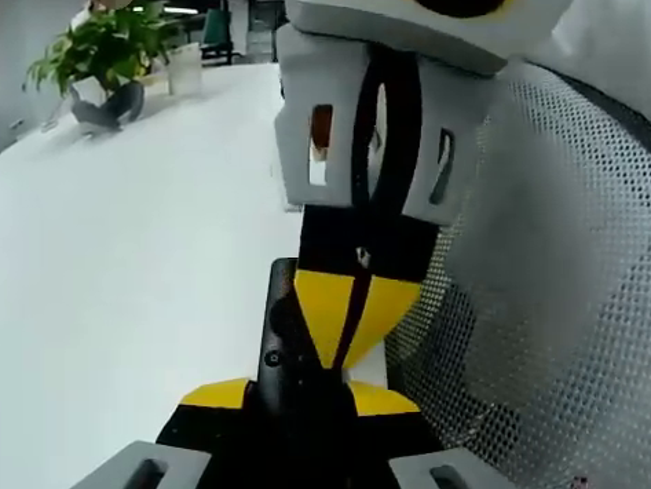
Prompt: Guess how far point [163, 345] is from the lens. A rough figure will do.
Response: About 6 inches.

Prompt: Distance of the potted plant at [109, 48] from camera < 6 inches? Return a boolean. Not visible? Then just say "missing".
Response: False.

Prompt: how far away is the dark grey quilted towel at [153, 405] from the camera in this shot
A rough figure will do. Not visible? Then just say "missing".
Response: missing

